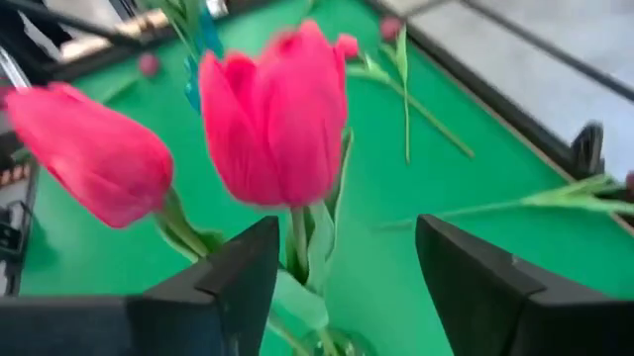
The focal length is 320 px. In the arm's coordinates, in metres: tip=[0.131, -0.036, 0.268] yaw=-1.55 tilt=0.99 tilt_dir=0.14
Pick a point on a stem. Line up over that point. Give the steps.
Stem: pixel (300, 223)
Spot straight below the gripper: (375, 347)
Gap right in the picture ≈ -0.020 m
Gap up in the picture ≈ 0.010 m
Picture right, in the arm's axes = (cos(yaw), sin(yaw)) = (cos(-1.55), sin(-1.55)) = (0.021, -1.000)
Picture up, in the arm's axes = (-sin(yaw), cos(yaw)) = (1.000, 0.021)
Move = gap right * picture right + gap up * picture up = -0.020 * (0.021, -1.000) + 0.010 * (1.000, 0.021) = (0.010, 0.020) m
Goal = tip + move = (0.131, -0.036) + (0.010, 0.020) = (0.141, -0.016) m
Length of the move = sqrt(0.010^2 + 0.020^2) = 0.022 m
Lined up before moving (within 0.02 m)? 0.022 >= 0.02, so no
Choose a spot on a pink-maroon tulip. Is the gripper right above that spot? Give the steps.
Pink-maroon tulip: pixel (273, 97)
Spot straight below the gripper: (375, 347)
Gap right in the picture ≈ -0.016 m
Gap up in the picture ≈ 0.026 m
Picture right, in the arm's axes = (cos(yaw), sin(yaw)) = (cos(-1.55), sin(-1.55)) = (0.021, -1.000)
Picture up, in the arm's axes = (-sin(yaw), cos(yaw)) = (1.000, 0.021)
Move = gap right * picture right + gap up * picture up = -0.016 * (0.021, -1.000) + 0.026 * (1.000, 0.021) = (0.026, 0.017) m
Goal = tip + move = (0.131, -0.036) + (0.026, 0.017) = (0.157, -0.019) m
Length of the move = sqrt(0.026^2 + 0.017^2) = 0.031 m
Lined up (within 0.02 m)? 0.031 >= 0.02, so no
